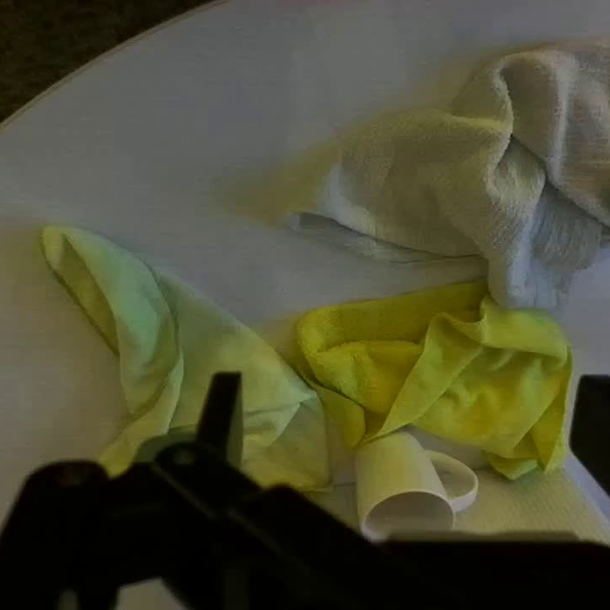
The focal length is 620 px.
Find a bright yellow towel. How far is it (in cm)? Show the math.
Location: (446, 363)
Edges: (305, 365), (567, 385)
Size in pixels = sqrt((567 - 305)^2 + (385 - 365)^2) = 263 px
Actual size ≈ 24.5 cm
Distance from the camera = focal length * actual size / size in pixels = 620 * 24.5 / 263 = 57.8 cm
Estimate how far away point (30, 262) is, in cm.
51.4
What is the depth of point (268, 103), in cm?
46.3
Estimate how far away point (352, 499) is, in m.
0.625
